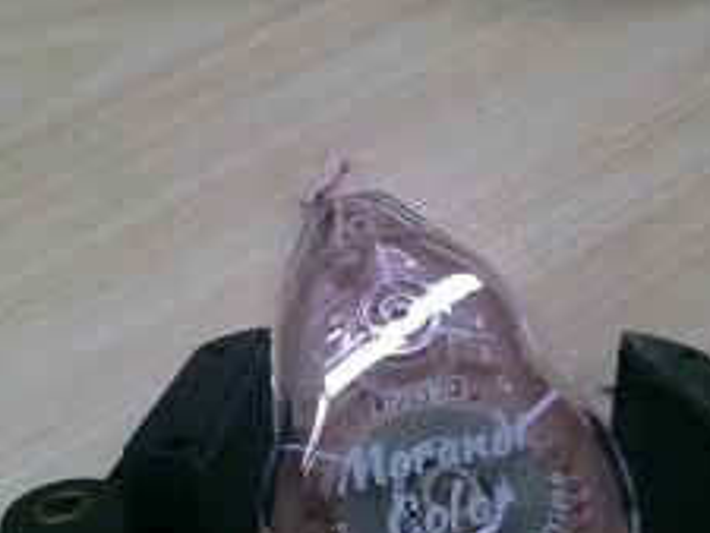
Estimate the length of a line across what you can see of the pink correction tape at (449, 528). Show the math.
Real span: about 4.2 cm
Edges: (279, 425), (613, 445)
Apparent span = sqrt((613 - 279)^2 + (445 - 425)^2) = 335 px
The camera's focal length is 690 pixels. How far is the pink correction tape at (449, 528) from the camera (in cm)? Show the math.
Distance from the camera = focal length * real span / apparent span = 690 * 4.2 / 335 = 8.7 cm
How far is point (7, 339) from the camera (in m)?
0.119
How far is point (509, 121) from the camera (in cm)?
14.6
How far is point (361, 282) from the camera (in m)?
0.097
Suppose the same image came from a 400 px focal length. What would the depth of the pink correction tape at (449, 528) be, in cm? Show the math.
Distance from the camera = focal length * real span / apparent span = 400 * 4.2 / 335 = 5.0 cm
